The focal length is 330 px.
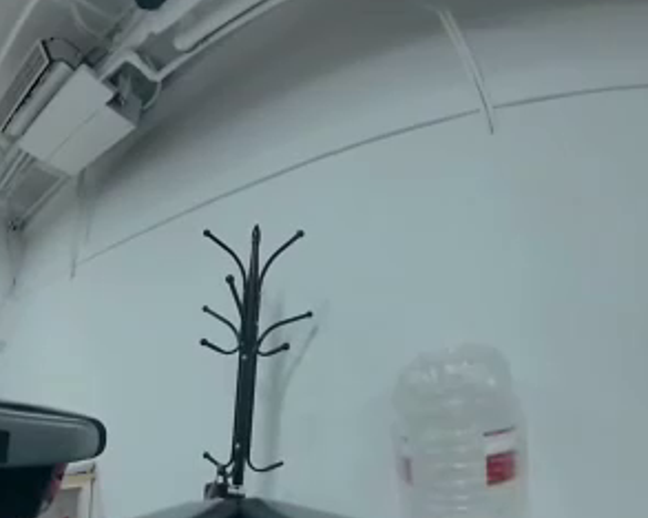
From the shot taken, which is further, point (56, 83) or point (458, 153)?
point (56, 83)

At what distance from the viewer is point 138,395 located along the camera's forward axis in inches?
52.12

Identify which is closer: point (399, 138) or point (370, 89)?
point (399, 138)

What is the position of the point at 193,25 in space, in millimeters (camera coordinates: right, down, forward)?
(-538, -1129, 1403)

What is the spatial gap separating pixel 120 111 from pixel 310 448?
2201 millimetres

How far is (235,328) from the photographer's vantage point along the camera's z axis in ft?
3.182

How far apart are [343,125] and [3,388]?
12.400ft

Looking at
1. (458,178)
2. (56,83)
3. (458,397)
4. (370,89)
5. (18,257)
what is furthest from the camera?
(18,257)

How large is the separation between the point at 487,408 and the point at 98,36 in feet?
8.384

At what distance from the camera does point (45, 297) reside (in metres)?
2.214

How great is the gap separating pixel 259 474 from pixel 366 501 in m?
0.372

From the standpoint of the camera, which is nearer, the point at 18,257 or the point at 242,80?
the point at 242,80

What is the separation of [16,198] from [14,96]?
1.890 meters

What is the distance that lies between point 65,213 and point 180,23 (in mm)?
2154

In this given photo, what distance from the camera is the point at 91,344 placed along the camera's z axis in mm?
1645

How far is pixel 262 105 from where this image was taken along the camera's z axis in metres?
1.685

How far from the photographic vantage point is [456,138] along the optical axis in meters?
1.151

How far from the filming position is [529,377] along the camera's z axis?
2.627ft

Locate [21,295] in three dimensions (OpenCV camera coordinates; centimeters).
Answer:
(-313.5, 23.7, 259.9)

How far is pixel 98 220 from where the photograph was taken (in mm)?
2144

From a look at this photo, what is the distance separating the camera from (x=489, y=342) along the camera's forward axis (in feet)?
2.879

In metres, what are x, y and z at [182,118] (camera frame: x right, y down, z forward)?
(-0.867, -0.950, 2.038)

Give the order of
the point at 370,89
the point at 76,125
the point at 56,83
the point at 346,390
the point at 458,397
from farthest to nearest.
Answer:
the point at 76,125, the point at 56,83, the point at 370,89, the point at 346,390, the point at 458,397
